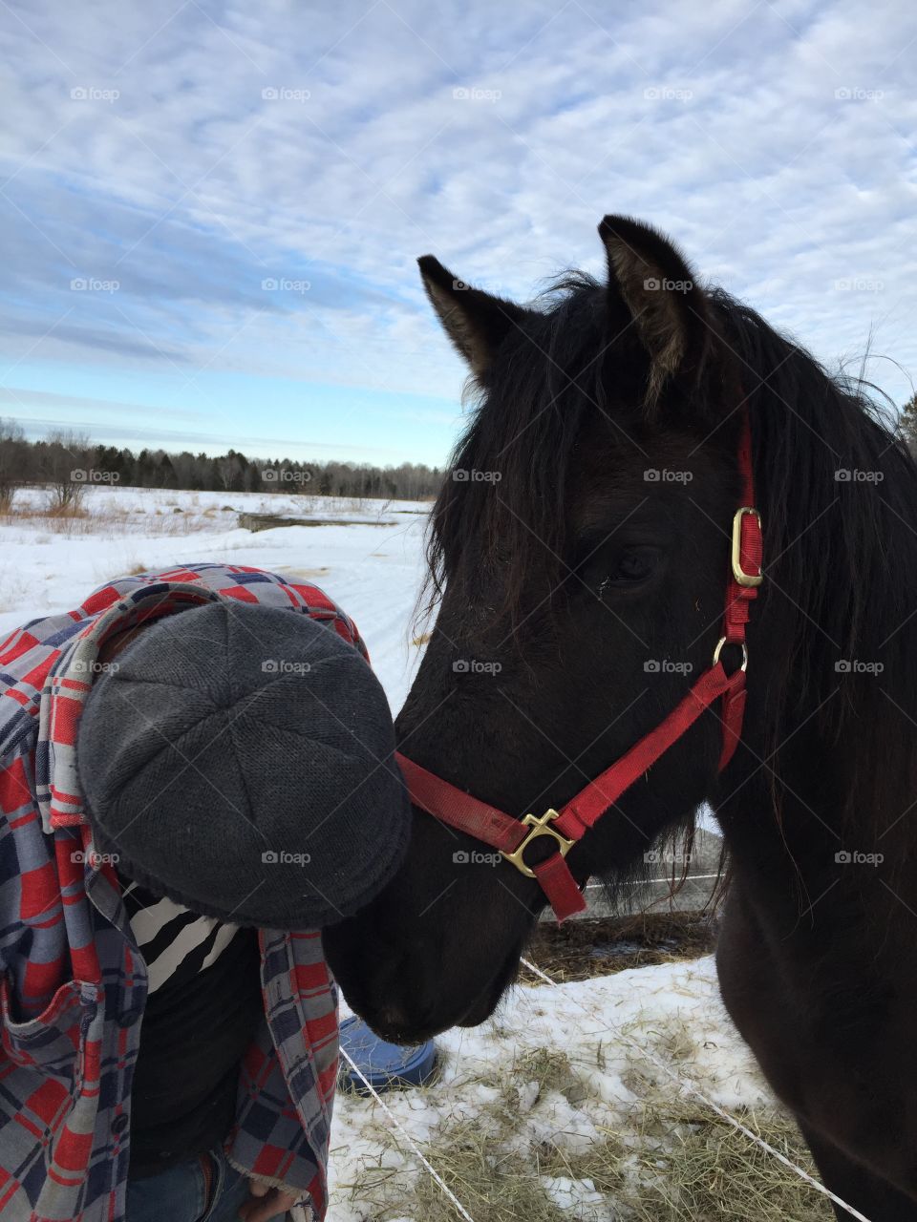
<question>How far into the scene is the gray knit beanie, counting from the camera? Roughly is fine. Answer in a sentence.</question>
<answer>The distance between the lens and the gray knit beanie is 23 in.</answer>
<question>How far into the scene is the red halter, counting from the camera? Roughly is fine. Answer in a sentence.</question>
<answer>The distance between the lens and the red halter is 30 in.</answer>
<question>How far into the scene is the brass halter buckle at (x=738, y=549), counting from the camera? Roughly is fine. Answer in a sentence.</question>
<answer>The distance between the lens and the brass halter buckle at (x=738, y=549) is 30 in.</answer>
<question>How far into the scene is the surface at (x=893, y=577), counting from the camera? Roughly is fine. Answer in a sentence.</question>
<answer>The distance between the lens and the surface at (x=893, y=577) is 32 in.</answer>
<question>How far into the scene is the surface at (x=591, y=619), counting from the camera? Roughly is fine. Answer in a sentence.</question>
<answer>The distance between the lens and the surface at (x=591, y=619) is 29 in.</answer>
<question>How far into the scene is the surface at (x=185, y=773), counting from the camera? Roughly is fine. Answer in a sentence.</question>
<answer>The distance between the lens and the surface at (x=185, y=773) is 23 in.</answer>
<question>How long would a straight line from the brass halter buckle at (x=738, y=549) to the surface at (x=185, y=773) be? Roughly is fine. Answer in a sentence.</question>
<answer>The 3D distance between the brass halter buckle at (x=738, y=549) and the surface at (x=185, y=773) comes to 18 in.</answer>
